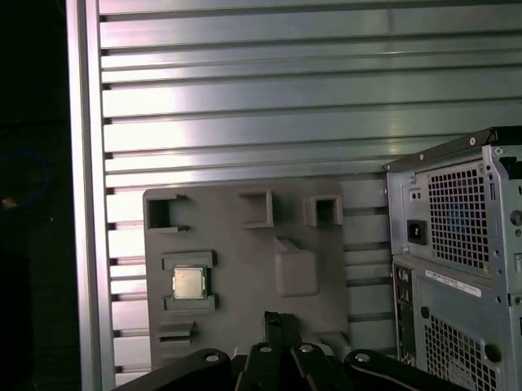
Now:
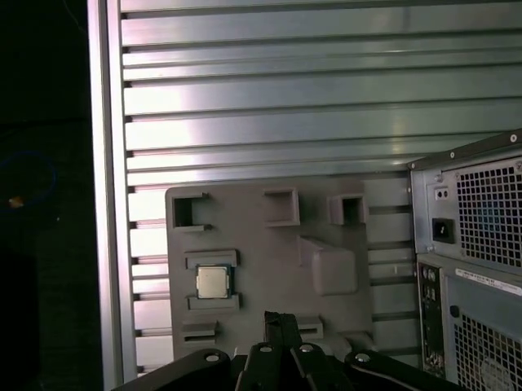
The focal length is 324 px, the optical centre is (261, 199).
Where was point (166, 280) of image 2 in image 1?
[144, 281]
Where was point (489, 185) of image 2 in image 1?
[456, 187]
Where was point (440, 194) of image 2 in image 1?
[414, 195]
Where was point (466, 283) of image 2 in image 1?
[434, 284]
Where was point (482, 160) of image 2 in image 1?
[449, 162]
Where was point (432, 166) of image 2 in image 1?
[406, 168]
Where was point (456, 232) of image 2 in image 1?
[428, 234]
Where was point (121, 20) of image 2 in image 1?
[99, 23]
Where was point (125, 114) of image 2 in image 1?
[103, 116]
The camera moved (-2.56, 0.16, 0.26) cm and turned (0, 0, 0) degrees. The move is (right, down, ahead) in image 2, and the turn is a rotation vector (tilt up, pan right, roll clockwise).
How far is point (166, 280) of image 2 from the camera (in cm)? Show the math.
In image 1: (144, 281)
Lens distortion: small
With the camera's turn undone = (144, 281) rotated by (0, 0, 0) degrees = (144, 281)
Shift in x = 144 - 166 = -22 px
Pixels from centre = 144 - 261 = -117 px
Depth = (focal length * move right - pixels from centre * move ahead) / shift = (324 * (-2.56) - (-117) * 0.26) / (-22) = (-829.44 - (-30.42)) / (-22) = -799.02 / (-22) = 36.3 cm
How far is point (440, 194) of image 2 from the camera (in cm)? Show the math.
In image 1: (414, 195)
Lens distortion: small
With the camera's turn undone = (414, 195) rotated by (0, 0, 0) degrees = (414, 195)
Shift in x = 414 - 440 = -26 px
Pixels from centre = 414 - 261 = 153 px
Depth = (focal length * move right - pixels from centre * move ahead) / shift = (324 * (-2.56) - 153 * 0.26) / (-26) = (-829.44 - 39.78) / (-26) = -869.22 / (-26) = 33.4 cm
